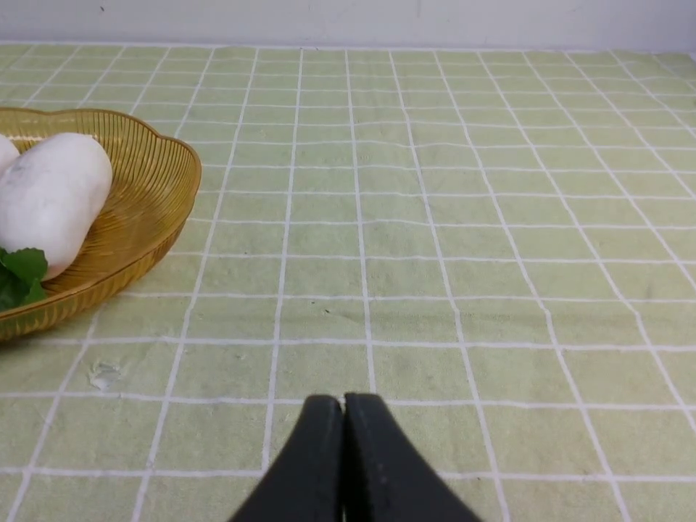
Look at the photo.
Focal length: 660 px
Query: how far is pixel (437, 360) from pixel (408, 230) in real life
Answer in cm. Number only.
Result: 12.2
Query: How far does pixel (437, 360) lie from the point of view of this shot in cm? Number only.
Result: 34.7
Query: Quick one: depth of pixel (148, 115) in cm? Number only.
Result: 56.4
